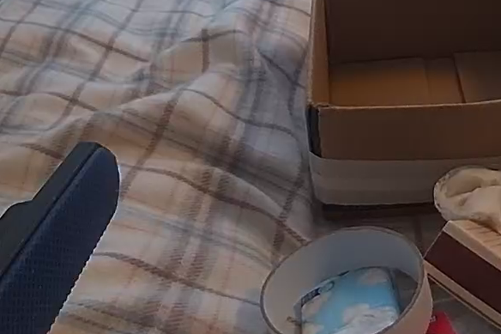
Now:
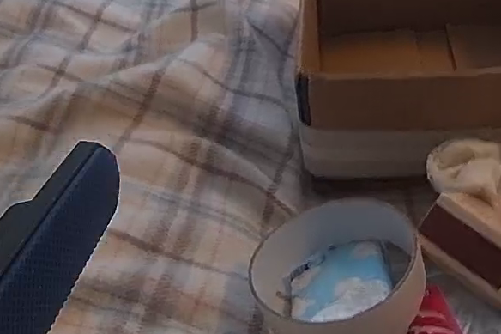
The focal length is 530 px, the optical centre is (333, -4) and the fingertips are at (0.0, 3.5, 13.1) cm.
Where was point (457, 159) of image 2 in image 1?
[464, 187]
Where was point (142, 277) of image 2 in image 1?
[156, 303]
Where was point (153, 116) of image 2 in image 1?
[166, 145]
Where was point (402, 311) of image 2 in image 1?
out of view
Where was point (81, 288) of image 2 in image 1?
[96, 311]
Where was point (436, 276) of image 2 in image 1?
[442, 302]
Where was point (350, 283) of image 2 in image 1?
[359, 310]
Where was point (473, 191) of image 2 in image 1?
[479, 218]
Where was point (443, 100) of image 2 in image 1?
[451, 129]
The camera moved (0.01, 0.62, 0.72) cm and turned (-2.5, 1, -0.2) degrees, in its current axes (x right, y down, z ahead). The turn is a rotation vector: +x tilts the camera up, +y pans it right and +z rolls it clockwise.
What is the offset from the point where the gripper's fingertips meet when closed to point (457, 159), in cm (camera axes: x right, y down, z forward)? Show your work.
Match in image 1: (464, 187)
Lens distortion: too large to triangulate
Depth ≈ 29.2 cm
Right of the camera ≈ 7.2 cm
Down from the camera ≈ 9.5 cm
Offset = (right, down, depth) - fingertips = (7.2, 9.5, 29.2) - (0.0, 3.5, 13.1) = (7.2, 6.0, 16.1) cm
Is that point where the fingertips would close? no
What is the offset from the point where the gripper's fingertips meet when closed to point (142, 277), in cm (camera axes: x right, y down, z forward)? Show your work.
Match in image 1: (156, 303)
Lens distortion: too large to triangulate
Depth ≈ 20.7 cm
Right of the camera ≈ -8.8 cm
Down from the camera ≈ 12.9 cm
Offset = (right, down, depth) - fingertips = (-8.8, 12.9, 20.7) - (0.0, 3.5, 13.1) = (-8.8, 9.4, 7.6) cm
Is that point where the fingertips would close? no
